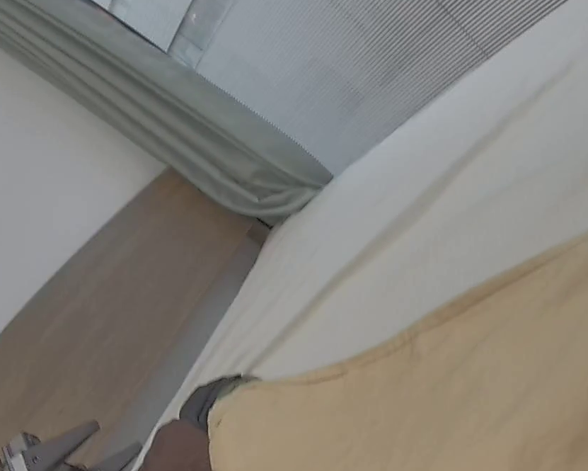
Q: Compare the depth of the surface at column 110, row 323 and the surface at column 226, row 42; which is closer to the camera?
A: surface at column 110, row 323
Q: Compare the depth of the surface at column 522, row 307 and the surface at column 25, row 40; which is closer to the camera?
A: surface at column 522, row 307
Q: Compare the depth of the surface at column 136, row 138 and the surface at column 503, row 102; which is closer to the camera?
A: surface at column 503, row 102
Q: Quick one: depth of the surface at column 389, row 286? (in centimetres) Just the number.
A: 43.4
